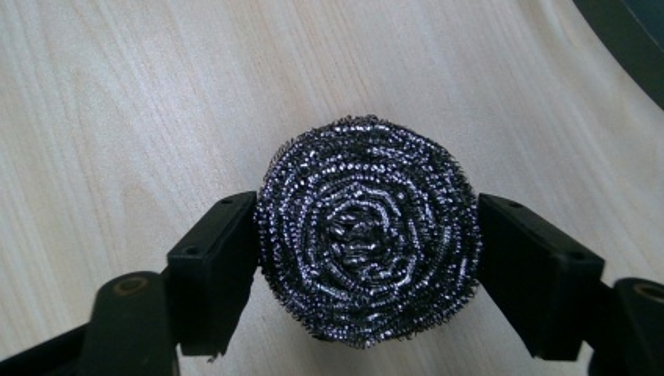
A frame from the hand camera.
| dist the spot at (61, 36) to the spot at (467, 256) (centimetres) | 15 |
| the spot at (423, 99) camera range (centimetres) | 12 |
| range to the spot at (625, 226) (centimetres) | 12 |
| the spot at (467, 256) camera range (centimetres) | 8 |
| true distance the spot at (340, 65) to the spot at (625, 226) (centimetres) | 11 |
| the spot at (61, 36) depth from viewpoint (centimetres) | 12 |
